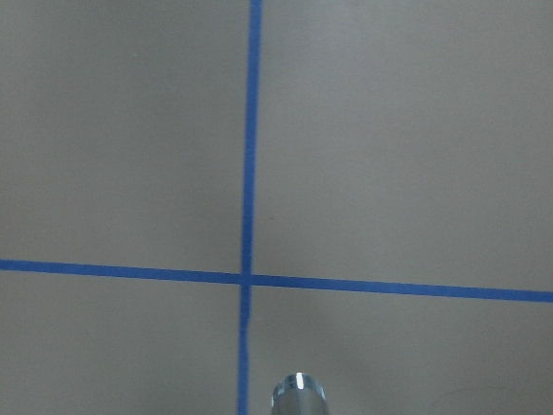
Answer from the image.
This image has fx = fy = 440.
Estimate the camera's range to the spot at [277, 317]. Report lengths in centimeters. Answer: 40.2 cm from the camera.
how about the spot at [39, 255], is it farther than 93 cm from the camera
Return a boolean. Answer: false
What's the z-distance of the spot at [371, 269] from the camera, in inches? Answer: 15.6 in, roughly.
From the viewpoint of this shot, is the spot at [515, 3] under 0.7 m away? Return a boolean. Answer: true
